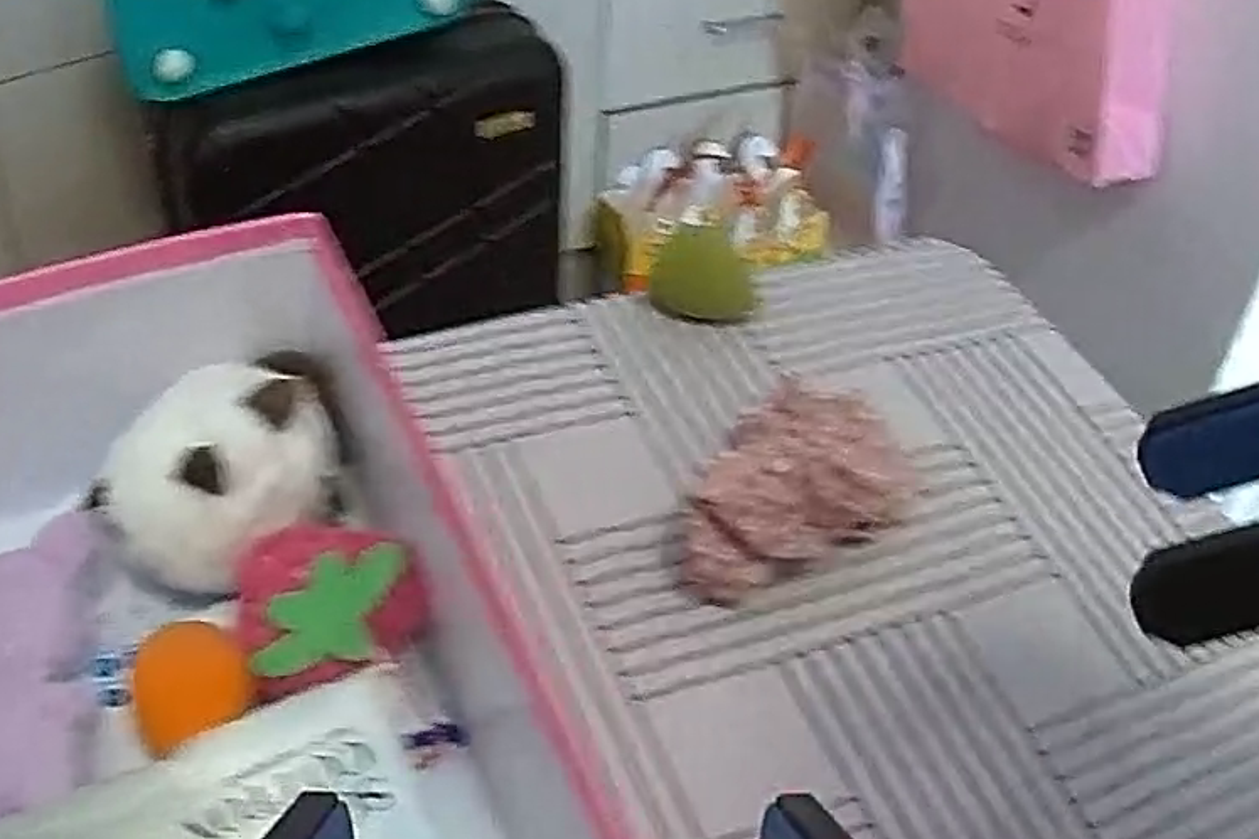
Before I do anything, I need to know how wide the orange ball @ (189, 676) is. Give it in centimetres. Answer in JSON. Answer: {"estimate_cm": 4.0}
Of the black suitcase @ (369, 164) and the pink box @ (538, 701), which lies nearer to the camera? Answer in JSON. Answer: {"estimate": "pink box"}
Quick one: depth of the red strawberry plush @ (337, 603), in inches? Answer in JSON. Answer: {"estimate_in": 14.9}
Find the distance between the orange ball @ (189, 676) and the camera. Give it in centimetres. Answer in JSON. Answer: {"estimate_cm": 36.2}
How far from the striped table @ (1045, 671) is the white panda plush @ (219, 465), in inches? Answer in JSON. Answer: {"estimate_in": 11.8}
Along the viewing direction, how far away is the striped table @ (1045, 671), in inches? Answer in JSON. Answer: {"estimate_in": 17.1}
